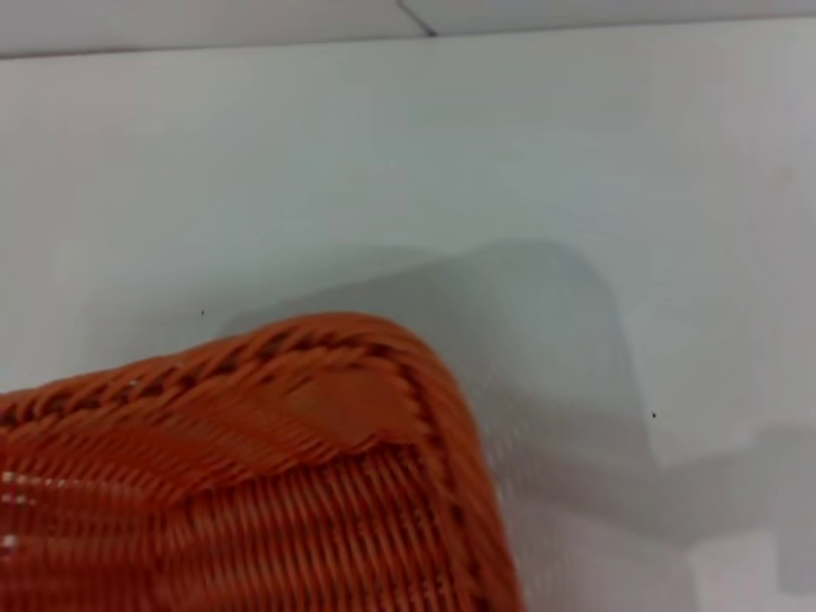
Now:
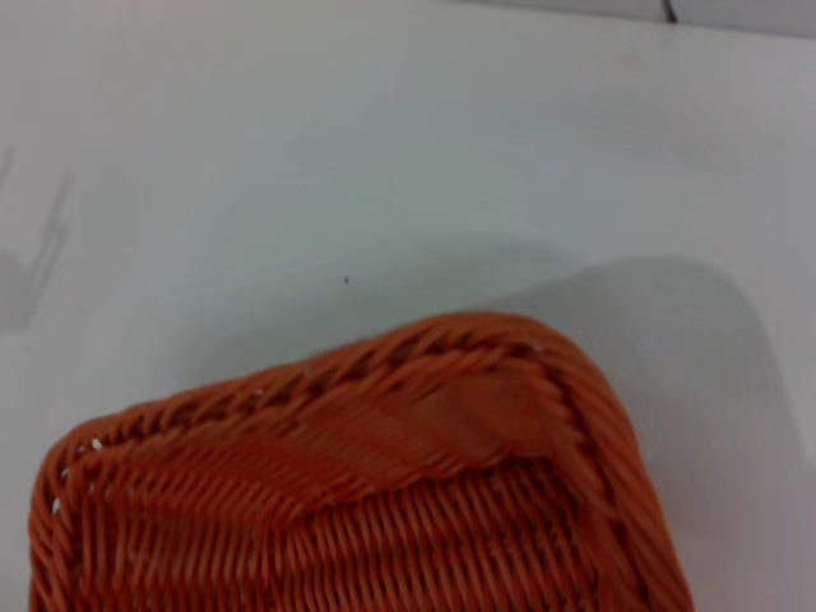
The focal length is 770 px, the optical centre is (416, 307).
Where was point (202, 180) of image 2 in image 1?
[73, 241]
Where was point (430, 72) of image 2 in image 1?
[248, 110]
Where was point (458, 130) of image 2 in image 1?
[277, 159]
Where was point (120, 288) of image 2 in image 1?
[16, 353]
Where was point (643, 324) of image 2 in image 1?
[443, 303]
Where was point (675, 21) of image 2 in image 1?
[435, 33]
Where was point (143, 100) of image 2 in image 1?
[16, 177]
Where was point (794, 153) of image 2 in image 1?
[543, 132]
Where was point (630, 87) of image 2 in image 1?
[408, 97]
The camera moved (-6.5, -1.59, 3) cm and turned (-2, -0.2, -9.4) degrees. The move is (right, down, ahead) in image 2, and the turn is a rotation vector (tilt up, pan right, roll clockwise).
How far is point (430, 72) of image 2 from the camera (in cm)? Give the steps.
In image 1: (248, 110)
Lens distortion: small
With the camera's turn undone = (248, 110) rotated by (2, 0.2, 9.4) degrees = (286, 56)
Shift in x = 286 − 430 = -144 px
Pixels from centre = 286 − 416 = -130 px
Depth = (focal length × move right − pixels from centre × move ahead) / shift = (770 × (-6.5) − (-130) × 3) / (-144) = (-5005 − (-390)) / (-144) = -4615 / (-144) = 32.0 cm
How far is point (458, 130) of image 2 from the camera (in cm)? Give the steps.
In image 1: (277, 159)
Lens distortion: small
With the camera's turn undone = (277, 159) rotated by (2, 0.2, 9.4) degrees = (307, 110)
Shift in x = 307 − 458 = -151 px
Pixels from centre = 307 − 416 = -109 px
Depth = (focal length × move right − pixels from centre × move ahead) / shift = (770 × (-6.5) − (-109) × 3) / (-151) = (-5005 − (-327)) / (-151) = -4678 / (-151) = 31.0 cm
